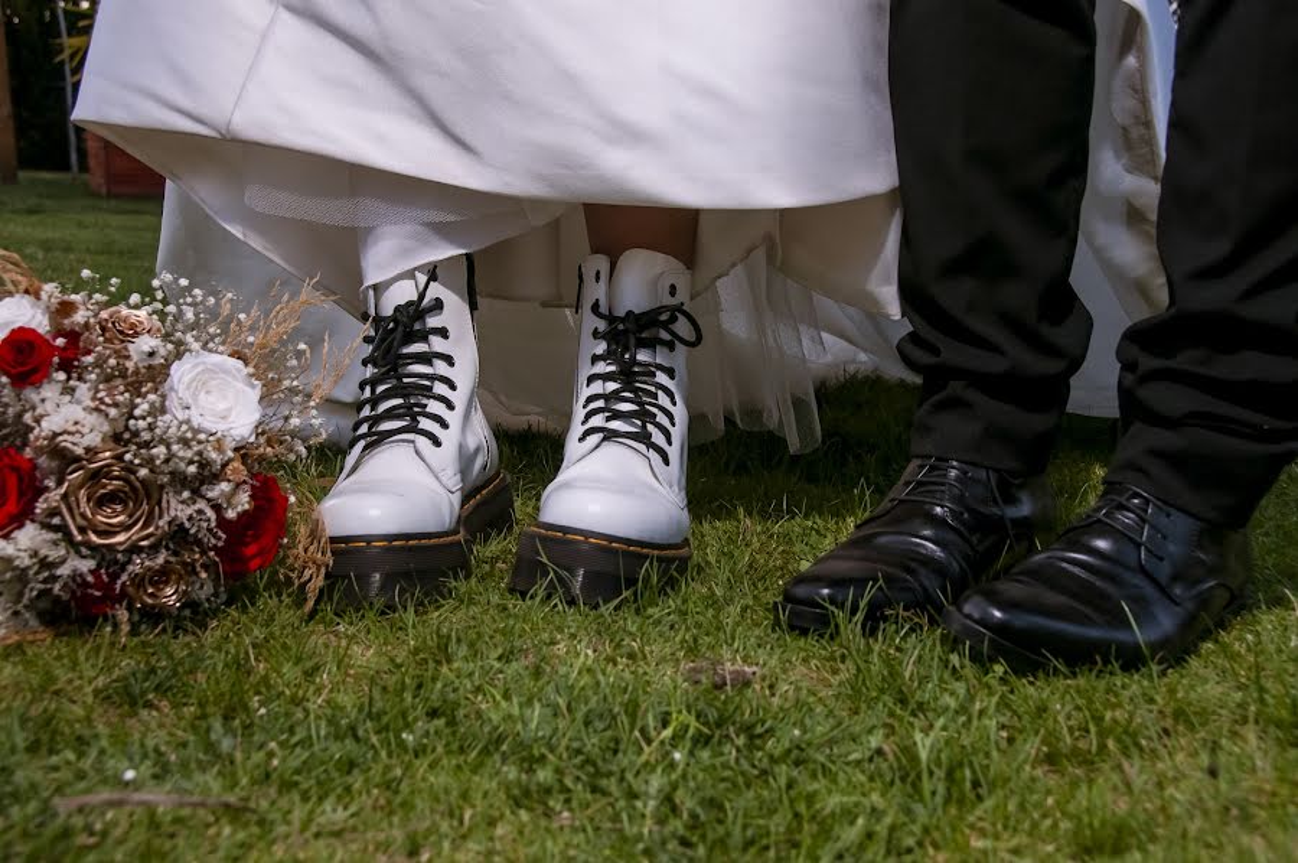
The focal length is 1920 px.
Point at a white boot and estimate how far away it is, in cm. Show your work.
Location: (620, 437)
Edges: (592, 602), (652, 253)
Size in the image = sqrt((652 - 592)**2 + (602 - 253)**2) = 354 px
True size ~ 24.3 cm
Depth = focal length * true size / size in the image = 1920 * 24.3 / 354 = 131.8 cm
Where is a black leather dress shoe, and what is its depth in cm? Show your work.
Location: (1109, 589)
Edges: (954, 632), (1248, 552)
Size in the image = sqrt((1248 - 954)**2 + (632 - 552)**2) = 305 px
True size ~ 18.6 cm
Depth = focal length * true size / size in the image = 1920 * 18.6 / 305 = 117.1 cm
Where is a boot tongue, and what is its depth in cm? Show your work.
Location: (639, 298)
Edges: (628, 448), (645, 250)
Size in the image = sqrt((645 - 628)**2 + (448 - 250)**2) = 199 px
True size ~ 14.1 cm
Depth = focal length * true size / size in the image = 1920 * 14.1 / 199 = 136.0 cm
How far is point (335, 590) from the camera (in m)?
1.22
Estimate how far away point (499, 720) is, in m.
1.07
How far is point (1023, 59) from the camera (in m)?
1.24
